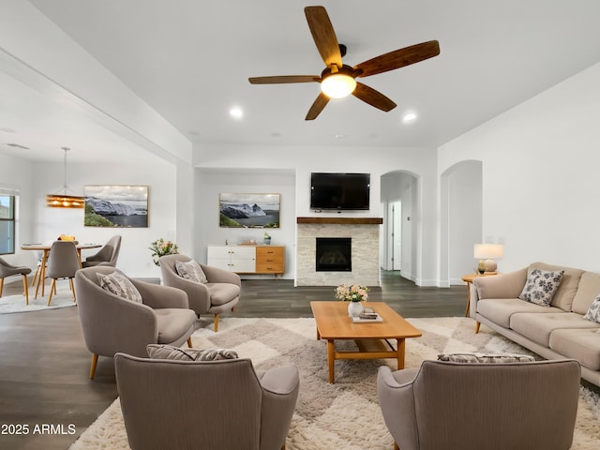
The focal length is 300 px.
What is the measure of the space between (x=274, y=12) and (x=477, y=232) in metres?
5.92

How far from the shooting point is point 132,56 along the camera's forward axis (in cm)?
296

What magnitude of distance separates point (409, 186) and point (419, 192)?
1.11 meters

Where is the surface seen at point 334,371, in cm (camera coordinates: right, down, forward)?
(29, 123, 255)

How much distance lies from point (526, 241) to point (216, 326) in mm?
4080

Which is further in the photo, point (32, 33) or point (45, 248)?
point (45, 248)

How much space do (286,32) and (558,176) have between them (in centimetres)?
339

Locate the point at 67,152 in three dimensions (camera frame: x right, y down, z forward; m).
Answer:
(-4.80, -1.50, 6.27)

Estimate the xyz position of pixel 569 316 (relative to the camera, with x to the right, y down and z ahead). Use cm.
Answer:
(254, 86, 286)

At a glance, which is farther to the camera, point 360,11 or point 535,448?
point 360,11

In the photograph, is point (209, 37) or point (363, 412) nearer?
point (363, 412)

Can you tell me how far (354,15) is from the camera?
237 cm

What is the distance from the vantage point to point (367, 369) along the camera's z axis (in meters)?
2.69

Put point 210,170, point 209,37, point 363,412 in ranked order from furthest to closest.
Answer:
point 210,170, point 209,37, point 363,412

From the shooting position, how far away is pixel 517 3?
7.30 feet

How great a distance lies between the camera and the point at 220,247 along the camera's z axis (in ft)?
22.0

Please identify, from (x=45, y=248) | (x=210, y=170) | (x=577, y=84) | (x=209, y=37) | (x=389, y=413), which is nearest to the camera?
(x=389, y=413)

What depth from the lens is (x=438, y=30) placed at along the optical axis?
2533mm

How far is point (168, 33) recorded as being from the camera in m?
2.60

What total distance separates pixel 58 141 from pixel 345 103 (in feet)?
17.2

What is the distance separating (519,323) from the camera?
9.40 feet

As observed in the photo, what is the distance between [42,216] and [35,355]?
5.73 meters

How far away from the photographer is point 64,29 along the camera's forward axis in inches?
100
